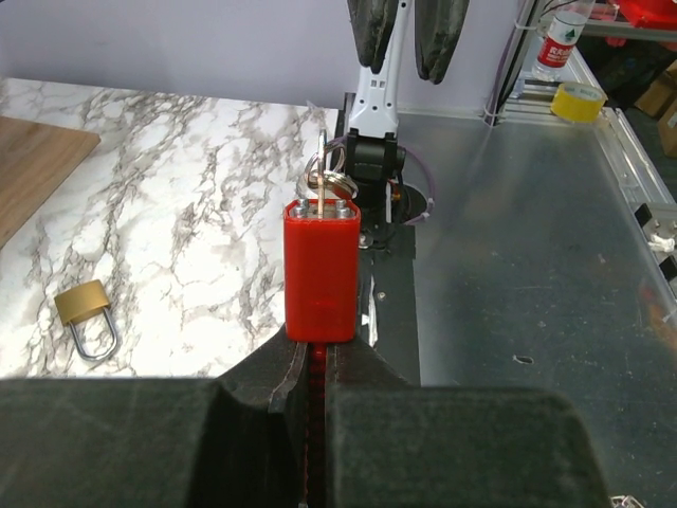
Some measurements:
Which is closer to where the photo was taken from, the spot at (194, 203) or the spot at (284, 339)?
spot at (284, 339)
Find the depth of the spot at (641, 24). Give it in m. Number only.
1.066
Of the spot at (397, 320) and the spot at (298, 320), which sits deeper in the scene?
spot at (397, 320)
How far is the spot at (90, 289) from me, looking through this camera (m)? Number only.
0.534
